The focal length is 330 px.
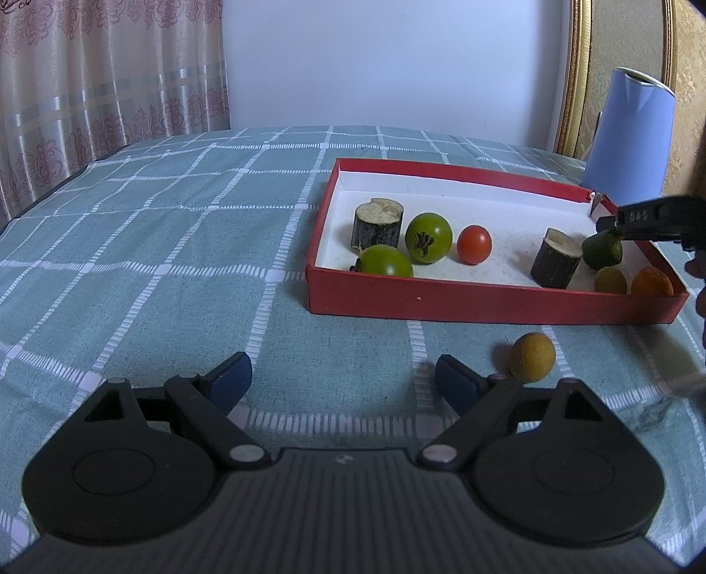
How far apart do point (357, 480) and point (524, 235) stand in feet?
0.93

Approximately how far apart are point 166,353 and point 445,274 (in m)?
0.18

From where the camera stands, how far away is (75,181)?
42.0 centimetres

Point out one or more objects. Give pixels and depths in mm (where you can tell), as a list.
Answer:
- tall blue jug (629,137)
- red tomato (474,244): 218 mm
- yellow-brown round fruit (532,356): 142 mm
- green fruit (602,251): 214 mm
- red box (485,305): 175 mm

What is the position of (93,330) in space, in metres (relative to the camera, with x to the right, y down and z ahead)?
(-0.163, 0.034, 0.168)

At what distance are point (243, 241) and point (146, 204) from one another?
6.46 inches

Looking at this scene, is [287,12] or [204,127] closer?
[287,12]

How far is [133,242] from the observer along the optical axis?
252 millimetres

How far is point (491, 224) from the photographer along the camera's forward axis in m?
0.28

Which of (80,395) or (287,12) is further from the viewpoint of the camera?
(287,12)

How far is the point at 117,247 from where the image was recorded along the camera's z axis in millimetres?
245

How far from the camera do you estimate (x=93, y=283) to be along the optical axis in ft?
0.68

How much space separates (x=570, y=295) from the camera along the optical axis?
16.3cm

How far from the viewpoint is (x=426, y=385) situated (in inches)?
6.02

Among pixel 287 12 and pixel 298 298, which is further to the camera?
pixel 287 12

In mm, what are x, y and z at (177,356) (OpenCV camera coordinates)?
(-91, 42, 160)

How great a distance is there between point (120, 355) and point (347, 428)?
135 mm

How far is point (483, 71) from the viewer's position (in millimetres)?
824
